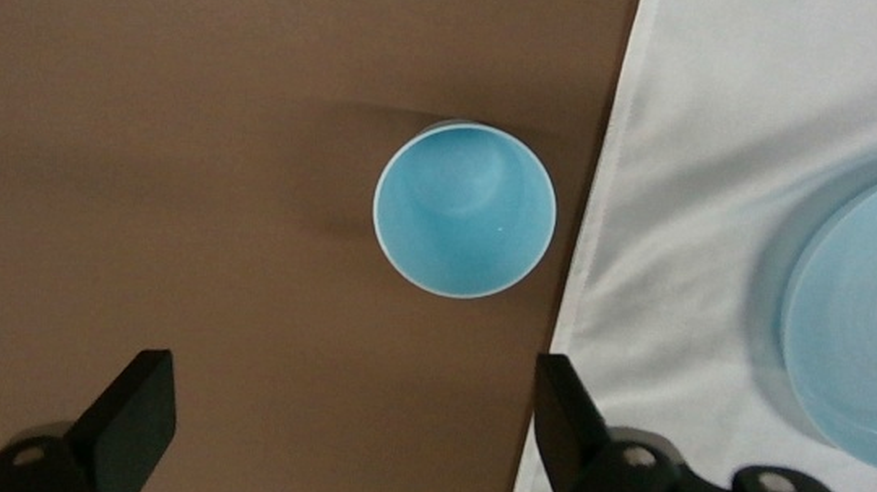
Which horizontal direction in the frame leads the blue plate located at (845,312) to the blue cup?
left

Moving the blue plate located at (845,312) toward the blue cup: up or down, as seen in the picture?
up

